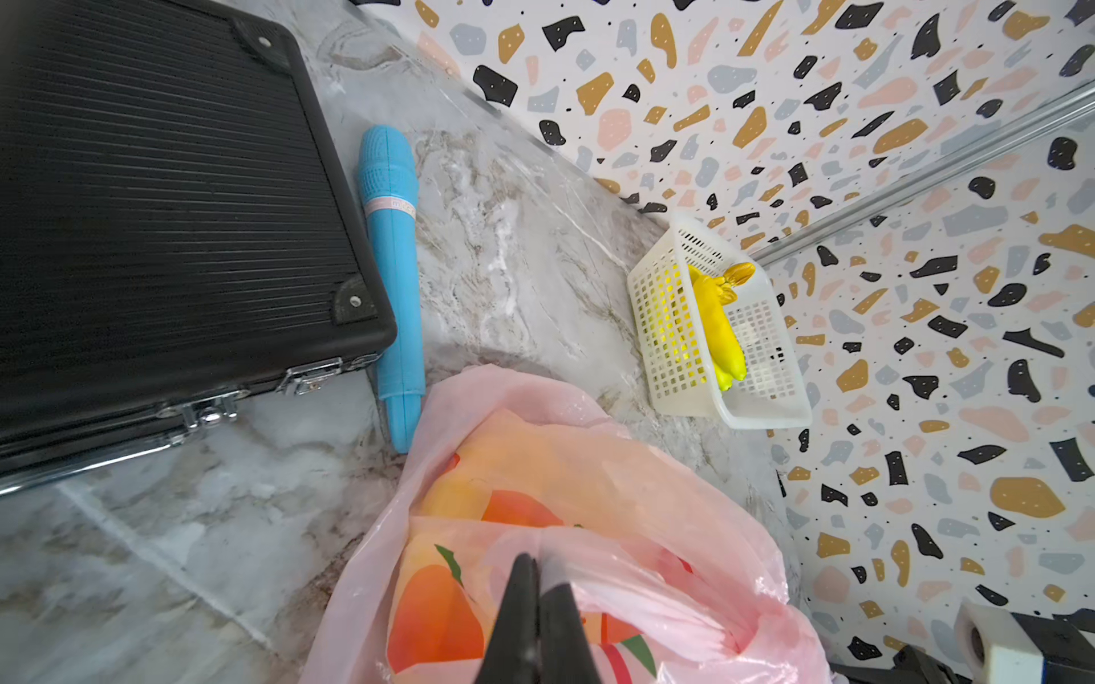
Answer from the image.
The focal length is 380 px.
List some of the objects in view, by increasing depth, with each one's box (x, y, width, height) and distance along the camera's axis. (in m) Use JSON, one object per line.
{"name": "black briefcase", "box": [0, 0, 396, 494], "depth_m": 0.176}
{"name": "white plastic basket", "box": [627, 215, 185, 214], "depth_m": 0.454}
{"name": "yellow plastic object", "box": [688, 263, 68, 129], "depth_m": 0.507}

